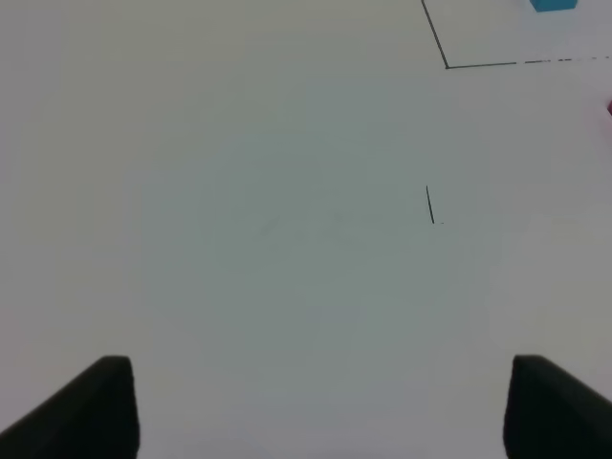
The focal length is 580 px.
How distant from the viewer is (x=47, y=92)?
512mm

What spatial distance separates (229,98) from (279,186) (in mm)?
113

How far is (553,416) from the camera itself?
0.10m

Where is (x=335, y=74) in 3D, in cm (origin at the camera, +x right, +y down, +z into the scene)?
(2.2, -14.6, 53.3)

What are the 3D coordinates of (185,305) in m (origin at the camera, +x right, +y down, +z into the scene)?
(-0.083, 0.048, 0.383)

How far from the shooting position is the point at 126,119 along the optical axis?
19.42 inches

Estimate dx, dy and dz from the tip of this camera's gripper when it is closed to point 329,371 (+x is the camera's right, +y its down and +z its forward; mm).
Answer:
(8, 55, 233)

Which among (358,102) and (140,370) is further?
(358,102)

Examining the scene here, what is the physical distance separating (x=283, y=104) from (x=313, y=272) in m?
0.18

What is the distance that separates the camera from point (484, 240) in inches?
16.49

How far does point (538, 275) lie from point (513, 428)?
1.017 ft

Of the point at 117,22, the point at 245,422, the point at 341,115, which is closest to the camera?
the point at 245,422

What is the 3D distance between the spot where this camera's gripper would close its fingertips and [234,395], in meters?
0.24

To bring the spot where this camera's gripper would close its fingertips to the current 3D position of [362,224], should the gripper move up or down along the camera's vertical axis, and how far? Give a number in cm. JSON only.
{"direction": "up", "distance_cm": 3.7}

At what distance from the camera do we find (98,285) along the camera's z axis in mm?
391

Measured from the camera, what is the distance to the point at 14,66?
53.3 centimetres

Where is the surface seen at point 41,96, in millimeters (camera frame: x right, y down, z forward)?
(-234, -119, 509)

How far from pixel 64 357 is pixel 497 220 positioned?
31.0cm

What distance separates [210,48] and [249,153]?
5.73 inches

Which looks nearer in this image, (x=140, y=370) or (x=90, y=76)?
(x=140, y=370)

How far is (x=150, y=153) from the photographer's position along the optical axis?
0.47 m

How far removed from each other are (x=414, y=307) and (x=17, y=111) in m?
0.37

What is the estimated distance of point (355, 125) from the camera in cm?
49.1

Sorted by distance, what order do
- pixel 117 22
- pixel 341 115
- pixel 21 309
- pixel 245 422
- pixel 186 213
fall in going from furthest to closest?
pixel 117 22, pixel 341 115, pixel 186 213, pixel 21 309, pixel 245 422

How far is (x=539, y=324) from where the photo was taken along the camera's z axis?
1.242 ft

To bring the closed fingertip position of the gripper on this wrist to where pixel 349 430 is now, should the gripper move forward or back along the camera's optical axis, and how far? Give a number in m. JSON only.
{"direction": "forward", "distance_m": 0.211}

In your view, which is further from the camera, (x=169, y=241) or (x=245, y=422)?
(x=169, y=241)
